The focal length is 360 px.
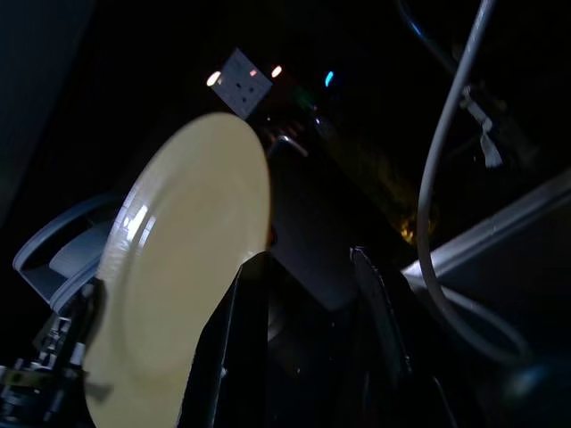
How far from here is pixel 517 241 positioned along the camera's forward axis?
0.417 meters

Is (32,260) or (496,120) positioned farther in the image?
(32,260)

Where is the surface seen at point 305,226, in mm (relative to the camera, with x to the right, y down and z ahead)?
(30, 32, 497)

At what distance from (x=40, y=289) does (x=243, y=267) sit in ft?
2.292

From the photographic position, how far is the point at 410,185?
19.90 inches

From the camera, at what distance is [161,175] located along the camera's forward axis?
289mm

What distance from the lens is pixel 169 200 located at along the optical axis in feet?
0.907

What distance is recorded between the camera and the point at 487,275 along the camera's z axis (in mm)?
432

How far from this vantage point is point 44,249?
0.621 metres

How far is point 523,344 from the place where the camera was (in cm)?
35.5

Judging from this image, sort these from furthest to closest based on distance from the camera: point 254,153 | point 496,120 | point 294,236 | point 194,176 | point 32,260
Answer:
point 32,260
point 294,236
point 496,120
point 194,176
point 254,153

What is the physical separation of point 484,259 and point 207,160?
377 millimetres

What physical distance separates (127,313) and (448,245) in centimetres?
39.2

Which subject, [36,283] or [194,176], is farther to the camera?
[36,283]

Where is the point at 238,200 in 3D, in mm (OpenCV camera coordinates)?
(-26, -2, 208)

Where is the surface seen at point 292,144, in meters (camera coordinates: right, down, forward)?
(0.009, -0.064, 0.388)

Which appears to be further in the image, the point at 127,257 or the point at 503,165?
the point at 503,165

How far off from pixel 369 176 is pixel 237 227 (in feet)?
1.092

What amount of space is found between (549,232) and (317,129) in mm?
312

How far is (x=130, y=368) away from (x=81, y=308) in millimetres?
89

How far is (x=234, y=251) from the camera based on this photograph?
7.73 inches

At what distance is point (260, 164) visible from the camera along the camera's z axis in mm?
190

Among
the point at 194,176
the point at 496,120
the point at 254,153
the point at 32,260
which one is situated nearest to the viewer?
the point at 254,153
